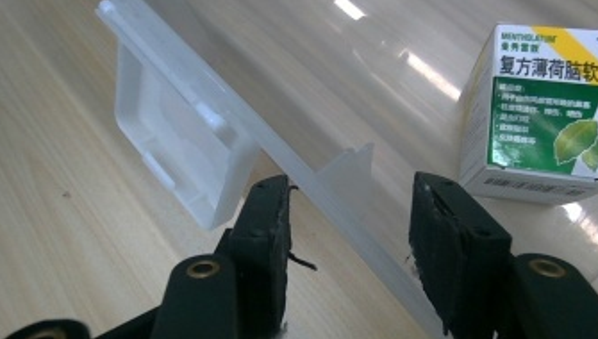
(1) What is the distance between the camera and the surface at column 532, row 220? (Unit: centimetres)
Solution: 18 cm.
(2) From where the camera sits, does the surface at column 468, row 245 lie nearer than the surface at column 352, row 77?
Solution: Yes.
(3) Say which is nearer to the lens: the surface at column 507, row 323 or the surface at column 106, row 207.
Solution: The surface at column 507, row 323.
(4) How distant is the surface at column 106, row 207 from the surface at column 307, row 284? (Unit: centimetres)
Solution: 12 cm.
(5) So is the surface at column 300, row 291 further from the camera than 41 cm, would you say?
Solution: No.
